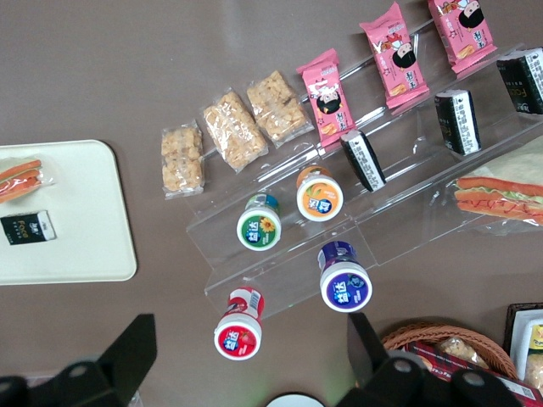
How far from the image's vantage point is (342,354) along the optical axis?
2.132 ft

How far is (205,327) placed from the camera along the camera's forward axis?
64.9cm

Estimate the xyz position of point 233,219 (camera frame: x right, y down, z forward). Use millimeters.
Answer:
(-73, 27, 580)

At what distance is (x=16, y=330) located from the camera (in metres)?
0.673

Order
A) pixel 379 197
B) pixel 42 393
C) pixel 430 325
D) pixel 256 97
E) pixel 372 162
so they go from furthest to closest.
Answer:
pixel 430 325
pixel 379 197
pixel 256 97
pixel 372 162
pixel 42 393

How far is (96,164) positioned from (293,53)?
38.1 cm

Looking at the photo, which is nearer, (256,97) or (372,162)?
(372,162)

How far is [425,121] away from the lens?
51.5 cm

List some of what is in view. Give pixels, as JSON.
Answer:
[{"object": "stand", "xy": [288, 281]}]

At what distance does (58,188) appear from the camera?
1.905 feet

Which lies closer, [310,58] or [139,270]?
[310,58]

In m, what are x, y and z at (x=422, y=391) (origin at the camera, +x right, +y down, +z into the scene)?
(0.040, 0.051, 0.089)

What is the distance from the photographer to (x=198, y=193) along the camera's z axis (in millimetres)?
517

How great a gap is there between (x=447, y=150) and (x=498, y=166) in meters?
0.171

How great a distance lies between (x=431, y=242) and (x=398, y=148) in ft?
0.599

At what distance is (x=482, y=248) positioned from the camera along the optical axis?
574 mm

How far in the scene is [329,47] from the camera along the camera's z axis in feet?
1.622

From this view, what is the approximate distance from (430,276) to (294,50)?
45.7 cm
